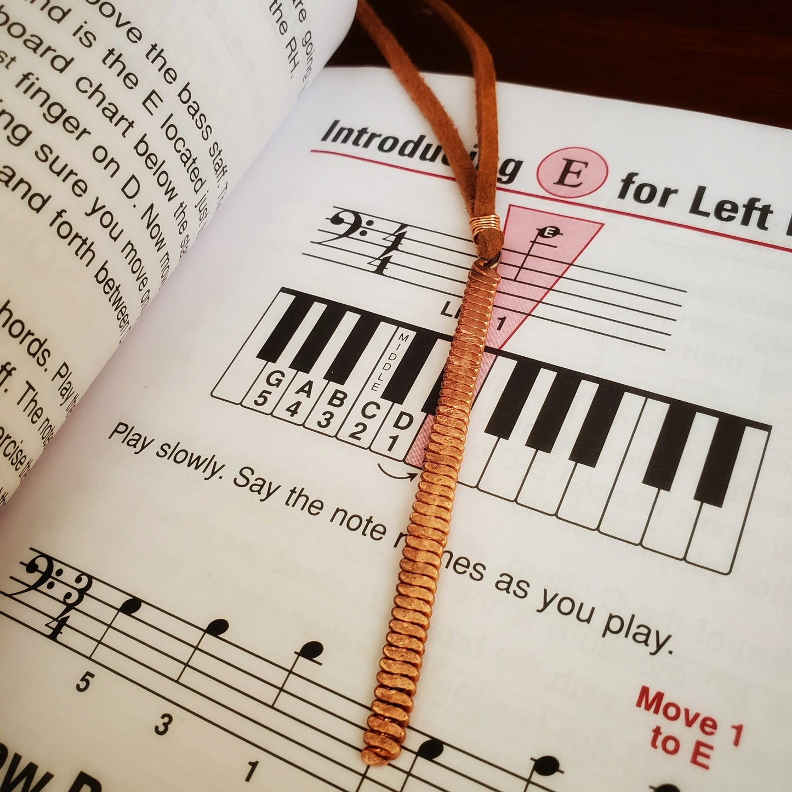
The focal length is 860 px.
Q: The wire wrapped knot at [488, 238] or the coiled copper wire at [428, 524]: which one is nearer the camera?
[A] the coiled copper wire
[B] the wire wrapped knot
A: A
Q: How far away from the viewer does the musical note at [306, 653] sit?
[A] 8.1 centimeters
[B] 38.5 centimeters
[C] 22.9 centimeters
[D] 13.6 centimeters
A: D
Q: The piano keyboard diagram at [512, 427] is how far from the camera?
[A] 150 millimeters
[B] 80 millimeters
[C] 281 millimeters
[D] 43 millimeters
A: A
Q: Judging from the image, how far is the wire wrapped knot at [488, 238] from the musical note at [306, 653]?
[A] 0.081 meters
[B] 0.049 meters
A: A
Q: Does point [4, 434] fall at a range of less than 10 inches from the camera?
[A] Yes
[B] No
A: A
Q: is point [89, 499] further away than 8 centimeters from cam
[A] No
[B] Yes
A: B
